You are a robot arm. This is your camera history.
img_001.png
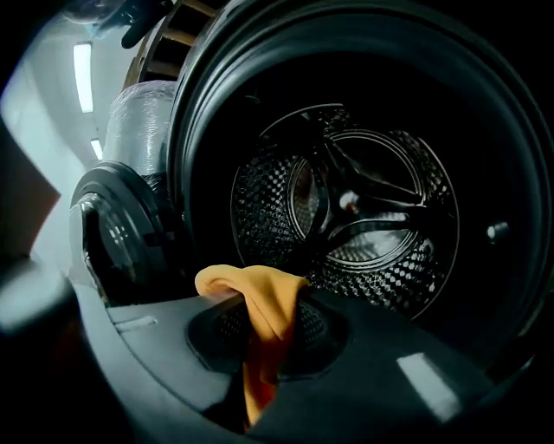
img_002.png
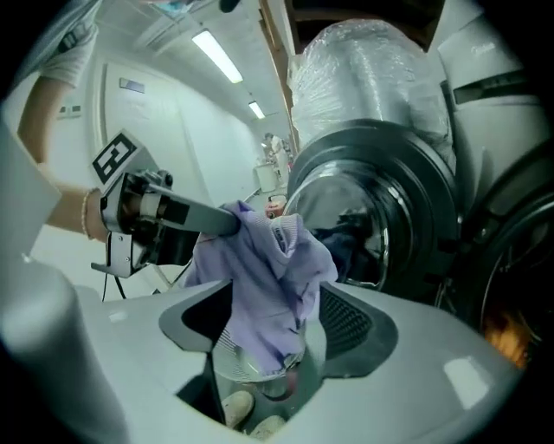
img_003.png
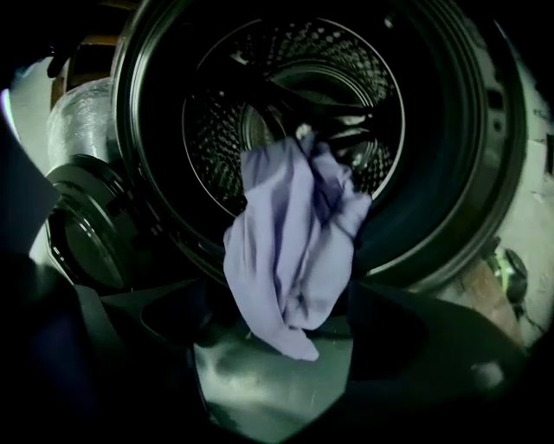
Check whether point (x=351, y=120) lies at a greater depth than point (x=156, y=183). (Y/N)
Y.

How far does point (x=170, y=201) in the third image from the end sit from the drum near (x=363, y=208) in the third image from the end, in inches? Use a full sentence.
Going straight from the drum near (x=363, y=208) in the third image from the end to point (x=170, y=201) in the third image from the end covers 21.8 inches.

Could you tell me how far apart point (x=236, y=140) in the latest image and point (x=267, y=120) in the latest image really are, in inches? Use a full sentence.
The straight-line distance between point (x=236, y=140) in the latest image and point (x=267, y=120) in the latest image is 5.4 inches.

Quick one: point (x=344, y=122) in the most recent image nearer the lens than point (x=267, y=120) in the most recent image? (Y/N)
Y.

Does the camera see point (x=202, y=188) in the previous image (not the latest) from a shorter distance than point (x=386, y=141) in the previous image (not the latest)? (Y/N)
N.

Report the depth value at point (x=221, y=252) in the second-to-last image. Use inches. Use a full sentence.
The estimated depth of point (x=221, y=252) in the second-to-last image from the camera is 5.5 inches.

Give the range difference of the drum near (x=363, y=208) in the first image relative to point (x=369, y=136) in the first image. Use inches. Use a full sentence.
The depth offset of the drum near (x=363, y=208) in the first image relative to point (x=369, y=136) in the first image is 3.5 inches.

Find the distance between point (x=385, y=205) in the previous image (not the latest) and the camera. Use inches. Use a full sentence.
From the lens, point (x=385, y=205) in the previous image (not the latest) is about 6.4 inches away.

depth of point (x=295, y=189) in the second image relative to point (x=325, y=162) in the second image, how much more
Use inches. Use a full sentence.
The distance from the camera to point (x=295, y=189) in the second image exceeds that to point (x=325, y=162) in the second image by 4.6 inches.

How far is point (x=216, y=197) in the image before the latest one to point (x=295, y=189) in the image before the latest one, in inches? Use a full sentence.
A straight line from point (x=216, y=197) in the image before the latest one to point (x=295, y=189) in the image before the latest one would be 64.7 inches long.

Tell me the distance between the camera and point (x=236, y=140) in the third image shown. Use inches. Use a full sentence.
The distance from the camera to point (x=236, y=140) in the third image shown is 17.8 inches.

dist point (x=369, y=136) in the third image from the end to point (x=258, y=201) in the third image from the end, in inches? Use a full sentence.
The segment joining point (x=369, y=136) in the third image from the end and point (x=258, y=201) in the third image from the end has a length of 16.8 inches.

